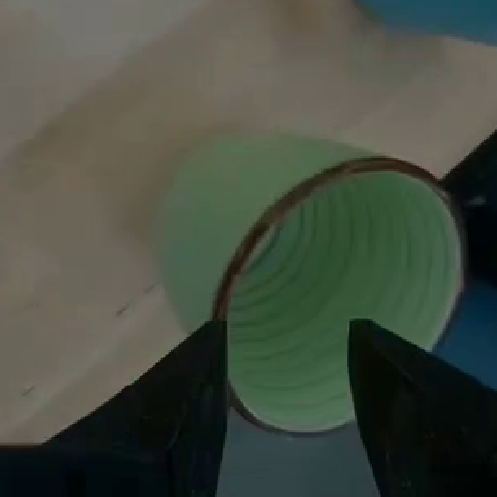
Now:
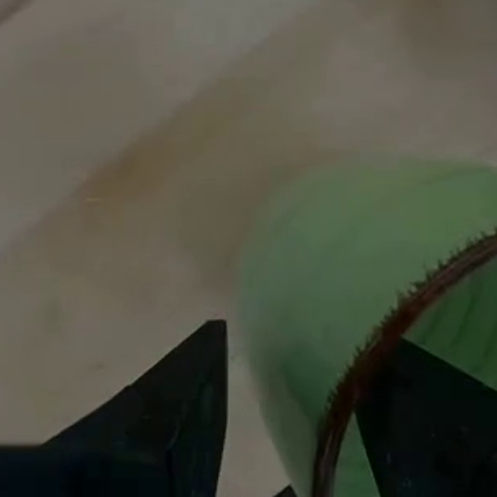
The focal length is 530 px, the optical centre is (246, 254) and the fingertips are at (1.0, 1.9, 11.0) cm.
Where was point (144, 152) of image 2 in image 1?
[64, 125]
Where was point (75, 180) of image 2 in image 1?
[5, 147]
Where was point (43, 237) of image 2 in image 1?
out of view
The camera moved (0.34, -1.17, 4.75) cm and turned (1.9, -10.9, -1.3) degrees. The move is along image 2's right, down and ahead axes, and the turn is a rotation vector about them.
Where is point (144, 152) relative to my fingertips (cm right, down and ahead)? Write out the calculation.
Same point in image 1: (64, 125)
Lens distortion: small
Corrected for the turn = (64, 125) rotated by (-1.9, 10.9, 1.3) degrees = (174, 146)
Shift in x = 174 - 144 = 30 px
Pixels from centre = 174 - 246 = -72 px
Depth = (focal length * move right - pixels from centre * move ahead) / shift = (530 * 0.34 - (-72) * 4.75) / 30 = (180.2 - (-342)) / 30 = 522.2 / 30 = 17.4 cm
Right of the camera = (x - centre x) * depth / focal length = (144 - 246) * 17.4 / 530 = -3.3 cm
Down from the camera = (y - centre y) * depth / focal length = (152 - 254) * 17.4 / 530 = -3.3 cm
Offset = (right, down, depth) - fingertips = (-3.3, -3.3, 17.4) - (1.0, 1.9, 11.0) = (-4.3, -5.2, 6.4) cm
Between the fingers? no
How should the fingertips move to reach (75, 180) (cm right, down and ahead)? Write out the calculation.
Same point in image 1: (5, 147)
Lens distortion: small
Corrected for the turn = (5, 147) rotated by (-1.9, 10.9, 1.3) degrees = (121, 167)
Shift in x = 121 - 75 = 46 px
Pixels from centre = 121 - 246 = -125 px
Depth = (focal length * move right - pixels from centre * move ahead) / shift = (530 * 0.34 - (-125) * 4.75) / 46 = (180.2 - (-593.75)) / 46 = 773.95 / 46 = 16.8 cm
Right of the camera = (x - centre x) * depth / focal length = (75 - 246) * 16.8 / 530 = -5.4 cm
Down from the camera = (y - centre y) * depth / focal length = (180 - 254) * 16.8 / 530 = -2.3 cm
Offset = (right, down, depth) - fingertips = (-5.4, -2.3, 16.8) - (1.0, 1.9, 11.0) = (-6.4, -4.2, 5.8) cm
Between the fingers? no
